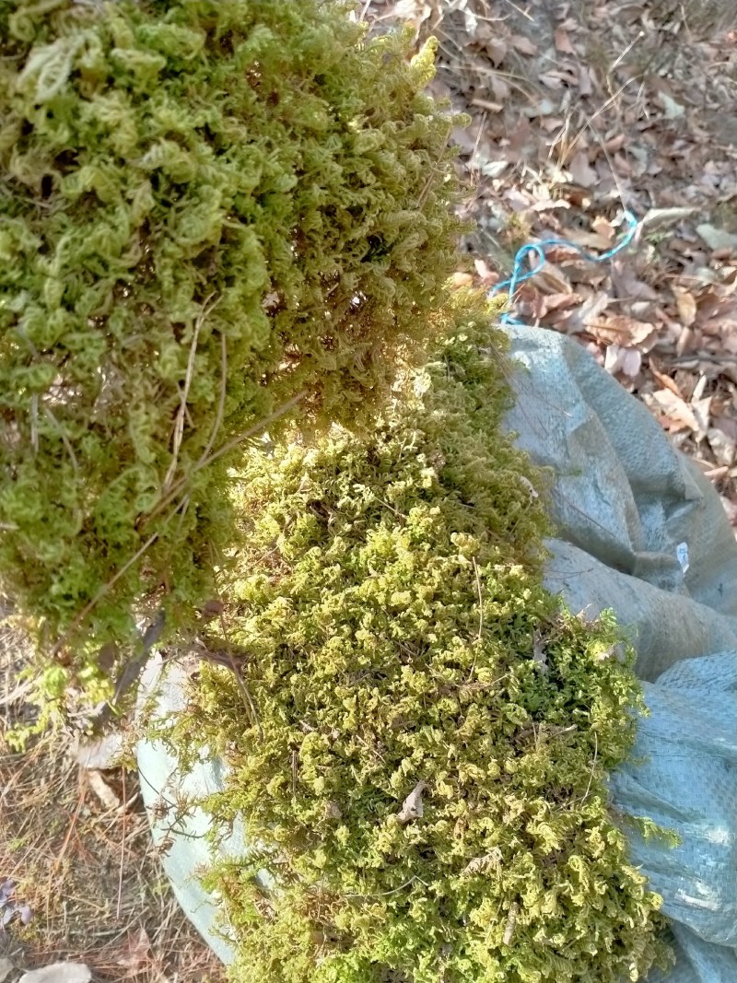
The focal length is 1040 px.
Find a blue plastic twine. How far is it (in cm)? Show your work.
Location: (540, 264)
Edges: (488, 294), (636, 221)
Apparent size = sqrt((636 - 488)^2 + (294 - 221)^2) = 165 px
Actual size: about 17.0 cm
Depth = focal length * actual size / apparent size = 1040 * 17.0 / 165 = 107.2 cm
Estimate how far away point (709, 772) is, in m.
0.62
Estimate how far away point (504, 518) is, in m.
0.66
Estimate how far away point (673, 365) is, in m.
1.08
